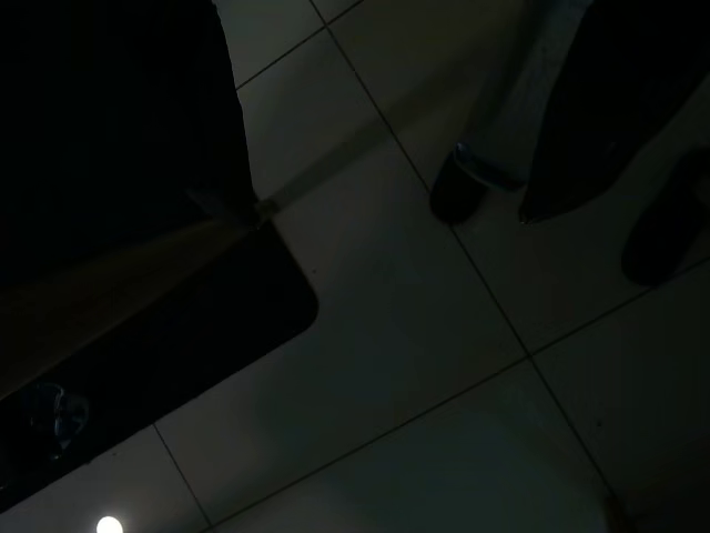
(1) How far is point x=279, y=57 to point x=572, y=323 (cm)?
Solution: 58.5
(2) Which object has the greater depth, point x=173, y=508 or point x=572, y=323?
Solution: point x=173, y=508
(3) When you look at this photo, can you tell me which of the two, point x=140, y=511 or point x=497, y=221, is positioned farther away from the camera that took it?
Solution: point x=140, y=511
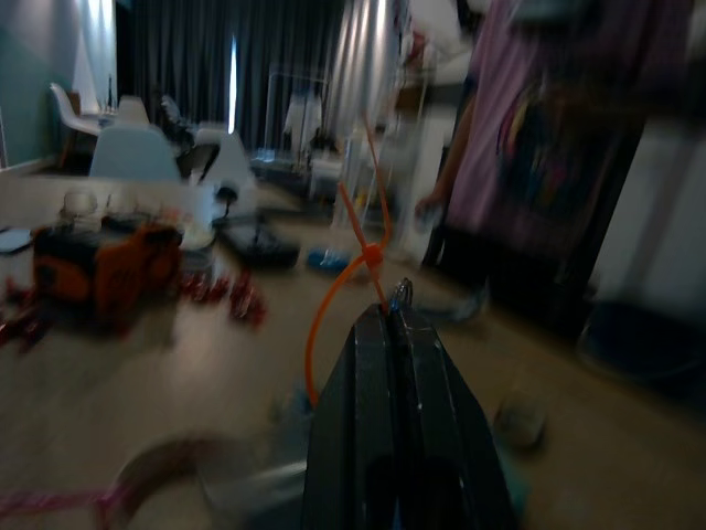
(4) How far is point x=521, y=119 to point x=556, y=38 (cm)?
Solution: 16.6
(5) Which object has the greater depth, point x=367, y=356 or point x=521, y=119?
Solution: point x=521, y=119
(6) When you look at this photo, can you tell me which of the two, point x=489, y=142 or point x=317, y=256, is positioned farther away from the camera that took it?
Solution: point x=489, y=142
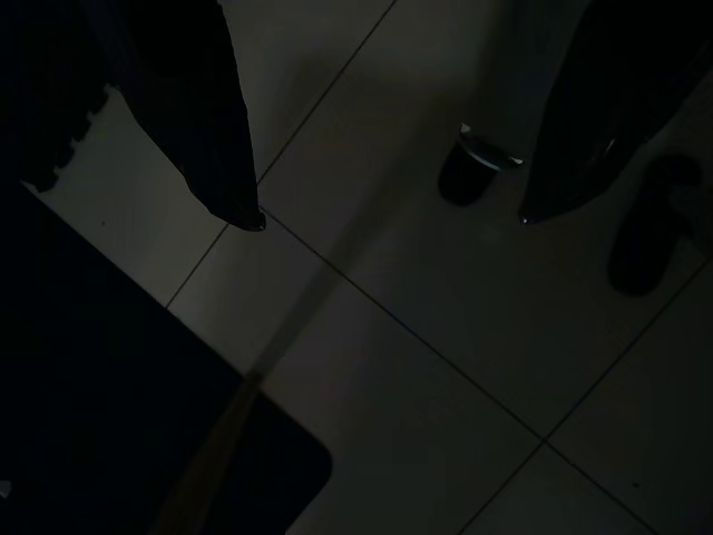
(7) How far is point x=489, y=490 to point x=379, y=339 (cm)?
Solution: 28.2
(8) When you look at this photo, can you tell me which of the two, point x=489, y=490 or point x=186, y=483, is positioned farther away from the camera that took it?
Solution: point x=489, y=490
